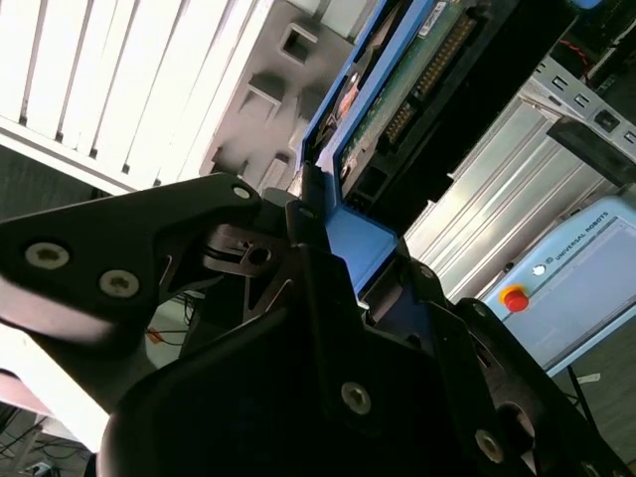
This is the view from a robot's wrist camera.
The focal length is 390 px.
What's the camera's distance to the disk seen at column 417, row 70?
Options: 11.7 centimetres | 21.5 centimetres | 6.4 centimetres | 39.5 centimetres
11.7 centimetres
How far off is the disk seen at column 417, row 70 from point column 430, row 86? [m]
0.008 metres
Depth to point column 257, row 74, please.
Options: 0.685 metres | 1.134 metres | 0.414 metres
0.414 metres
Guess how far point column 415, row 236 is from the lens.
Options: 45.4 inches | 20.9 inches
20.9 inches
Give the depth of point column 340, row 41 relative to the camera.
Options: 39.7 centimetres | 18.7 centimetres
39.7 centimetres
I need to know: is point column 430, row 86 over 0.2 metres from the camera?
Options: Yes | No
No
